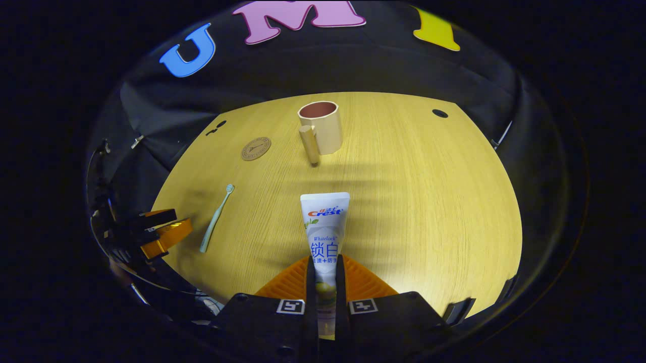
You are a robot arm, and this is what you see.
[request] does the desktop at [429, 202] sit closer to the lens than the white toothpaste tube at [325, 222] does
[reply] no
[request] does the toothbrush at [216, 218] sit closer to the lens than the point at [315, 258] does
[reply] no
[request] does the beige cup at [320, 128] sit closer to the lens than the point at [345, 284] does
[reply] no
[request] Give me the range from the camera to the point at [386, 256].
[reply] Around 20.5 centimeters.
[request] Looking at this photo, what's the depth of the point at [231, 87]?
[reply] Its depth is about 47.5 centimeters.
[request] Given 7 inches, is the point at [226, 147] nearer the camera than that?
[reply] no
